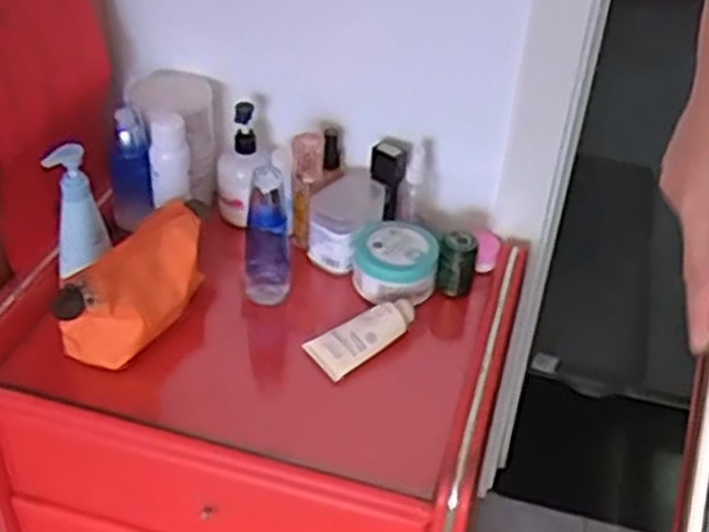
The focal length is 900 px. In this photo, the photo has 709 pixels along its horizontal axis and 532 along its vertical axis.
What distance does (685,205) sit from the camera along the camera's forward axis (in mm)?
482

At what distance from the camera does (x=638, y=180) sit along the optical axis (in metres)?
1.913

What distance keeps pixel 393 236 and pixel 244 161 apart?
0.198 m

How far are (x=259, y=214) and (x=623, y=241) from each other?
1102mm

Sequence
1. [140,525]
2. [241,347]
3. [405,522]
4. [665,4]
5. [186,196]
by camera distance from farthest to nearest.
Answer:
[665,4] > [241,347] > [186,196] > [140,525] > [405,522]

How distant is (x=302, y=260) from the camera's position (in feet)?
3.585

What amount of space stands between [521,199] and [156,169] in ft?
1.361

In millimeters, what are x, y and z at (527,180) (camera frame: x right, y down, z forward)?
(197, -97, 1018)

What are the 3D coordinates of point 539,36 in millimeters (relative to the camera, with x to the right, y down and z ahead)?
(190, -236, 918)

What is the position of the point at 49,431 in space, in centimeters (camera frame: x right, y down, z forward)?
(-29.8, 16.1, 89.3)

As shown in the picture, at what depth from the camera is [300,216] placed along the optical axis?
106.8 centimetres

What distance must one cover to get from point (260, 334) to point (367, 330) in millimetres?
192

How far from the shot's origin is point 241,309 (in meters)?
1.182

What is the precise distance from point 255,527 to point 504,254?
1.359 ft

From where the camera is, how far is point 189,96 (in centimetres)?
104.8

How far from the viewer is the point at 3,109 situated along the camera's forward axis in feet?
3.210

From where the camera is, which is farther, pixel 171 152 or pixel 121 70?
pixel 121 70

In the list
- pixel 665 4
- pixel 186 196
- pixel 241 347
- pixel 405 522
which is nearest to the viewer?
pixel 405 522

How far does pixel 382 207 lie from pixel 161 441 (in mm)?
362

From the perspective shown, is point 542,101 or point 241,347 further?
point 241,347

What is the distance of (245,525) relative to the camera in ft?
2.953

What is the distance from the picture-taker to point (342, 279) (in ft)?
3.564

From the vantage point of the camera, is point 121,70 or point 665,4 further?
point 665,4
